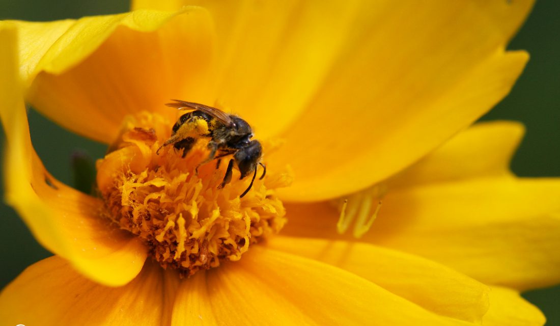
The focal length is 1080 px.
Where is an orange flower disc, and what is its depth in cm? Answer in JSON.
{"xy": [183, 198], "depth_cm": 7.0}
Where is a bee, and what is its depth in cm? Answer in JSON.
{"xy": [219, 138], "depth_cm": 7.0}
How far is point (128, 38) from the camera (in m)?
0.071
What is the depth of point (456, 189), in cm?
8.4
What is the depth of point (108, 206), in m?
0.071
